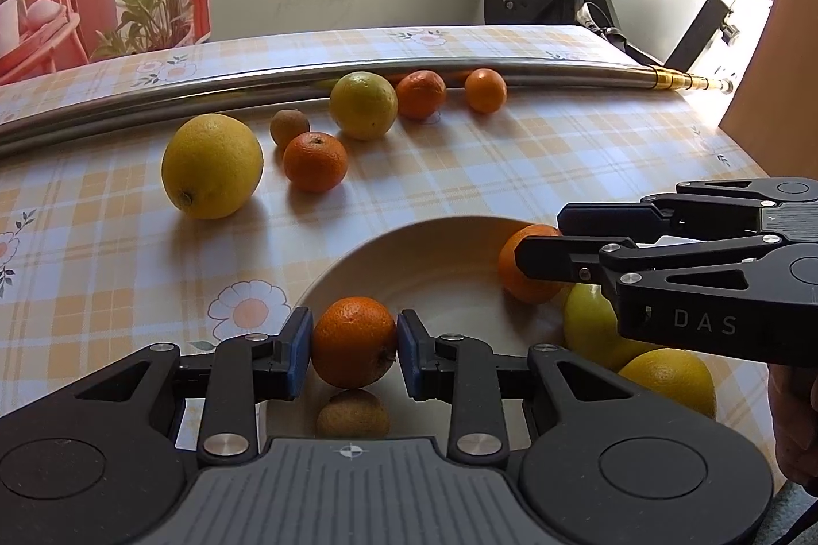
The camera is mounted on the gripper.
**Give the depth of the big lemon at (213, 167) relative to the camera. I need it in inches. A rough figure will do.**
8 in

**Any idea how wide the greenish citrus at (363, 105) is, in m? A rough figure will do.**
0.05 m

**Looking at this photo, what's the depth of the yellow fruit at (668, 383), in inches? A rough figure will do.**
5 in

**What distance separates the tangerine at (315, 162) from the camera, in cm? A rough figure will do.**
24 cm

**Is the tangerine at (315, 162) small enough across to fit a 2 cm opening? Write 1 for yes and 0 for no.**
0

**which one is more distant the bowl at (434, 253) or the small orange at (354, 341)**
the bowl

